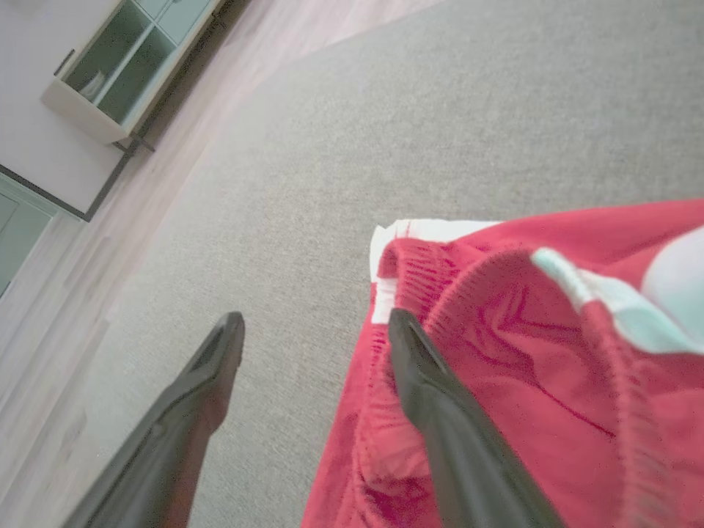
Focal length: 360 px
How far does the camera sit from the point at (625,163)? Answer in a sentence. The point at (625,163) is at a depth of 0.152 metres.
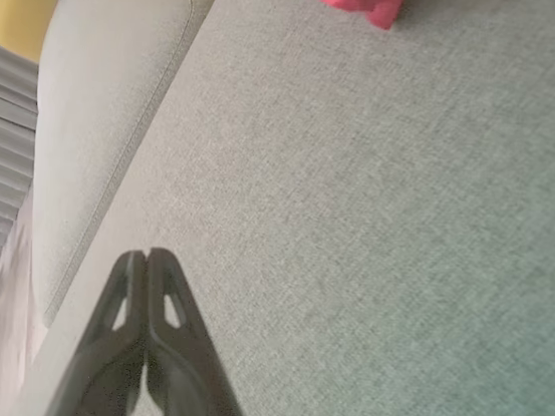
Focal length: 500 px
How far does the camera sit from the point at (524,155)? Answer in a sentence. The point at (524,155) is at a depth of 0.153 metres.
